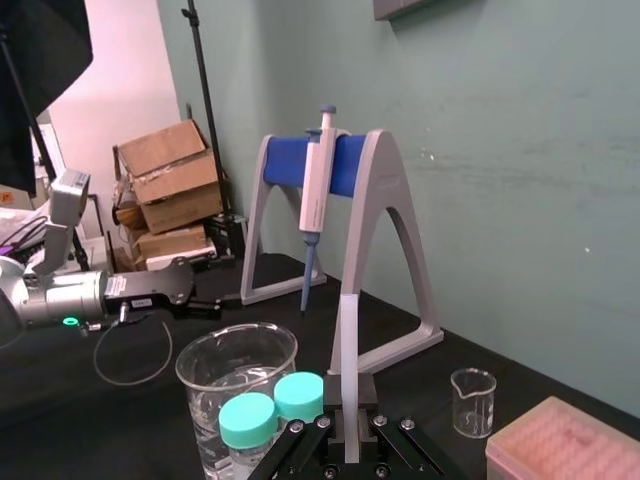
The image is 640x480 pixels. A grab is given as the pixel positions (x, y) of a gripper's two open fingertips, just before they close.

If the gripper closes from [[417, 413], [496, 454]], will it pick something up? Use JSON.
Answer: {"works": false, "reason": "misses"}

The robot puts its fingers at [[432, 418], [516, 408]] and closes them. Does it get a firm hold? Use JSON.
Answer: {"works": true}

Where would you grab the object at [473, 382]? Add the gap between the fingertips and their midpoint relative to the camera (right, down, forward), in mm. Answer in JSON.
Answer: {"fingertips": [[438, 403], [506, 414]], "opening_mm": 60, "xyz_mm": [138, 152, 366]}

